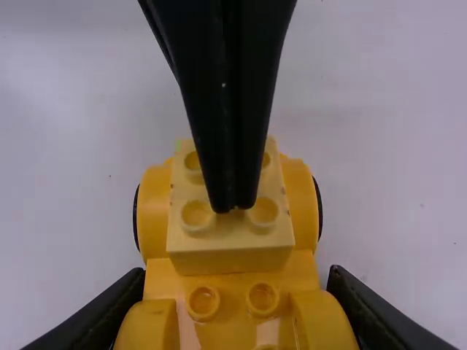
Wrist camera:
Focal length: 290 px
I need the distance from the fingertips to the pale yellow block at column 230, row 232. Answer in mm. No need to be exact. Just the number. 33
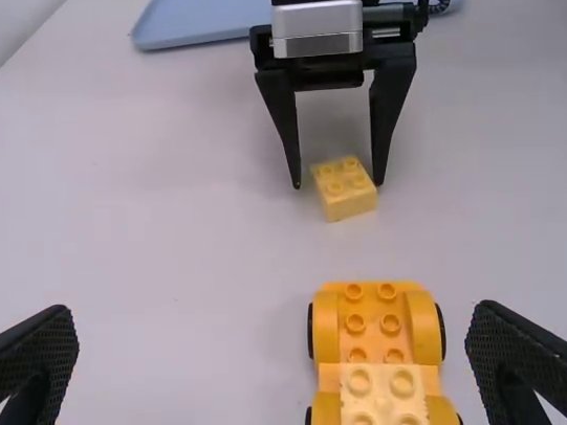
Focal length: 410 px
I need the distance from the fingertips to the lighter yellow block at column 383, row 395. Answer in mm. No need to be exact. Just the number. 87
